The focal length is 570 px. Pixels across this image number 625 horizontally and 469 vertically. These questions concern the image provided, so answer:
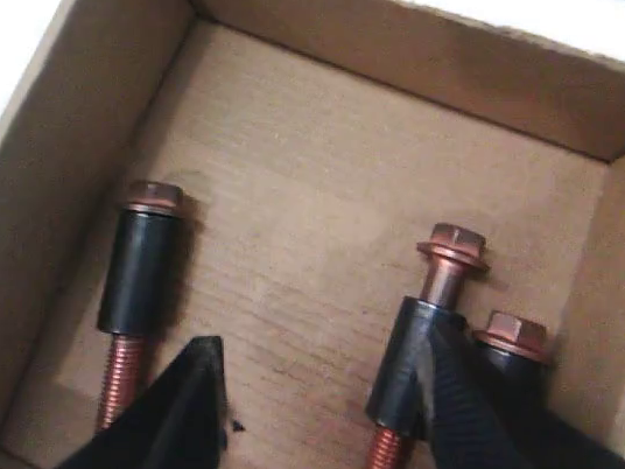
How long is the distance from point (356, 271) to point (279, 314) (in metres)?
0.025

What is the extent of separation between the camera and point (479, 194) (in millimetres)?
164

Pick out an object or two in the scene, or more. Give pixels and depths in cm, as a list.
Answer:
- cardboard box [293,37]: 16.1 cm

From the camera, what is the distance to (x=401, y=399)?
14.6 centimetres

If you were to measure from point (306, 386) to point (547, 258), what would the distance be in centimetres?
7.6

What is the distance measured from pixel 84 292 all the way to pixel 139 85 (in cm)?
6.3

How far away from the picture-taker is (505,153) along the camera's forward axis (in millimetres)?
165

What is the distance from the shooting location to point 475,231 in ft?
0.536

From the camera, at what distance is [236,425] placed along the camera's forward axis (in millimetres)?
164

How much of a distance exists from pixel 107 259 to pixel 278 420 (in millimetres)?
68

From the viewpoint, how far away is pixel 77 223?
0.165 m

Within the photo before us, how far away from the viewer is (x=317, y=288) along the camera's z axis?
0.166 metres

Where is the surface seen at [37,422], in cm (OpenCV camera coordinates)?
(-7.9, 5.4, 17.1)

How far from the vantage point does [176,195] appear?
0.161m

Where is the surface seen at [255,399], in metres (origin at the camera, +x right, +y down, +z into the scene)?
(-0.016, 0.046, 0.165)
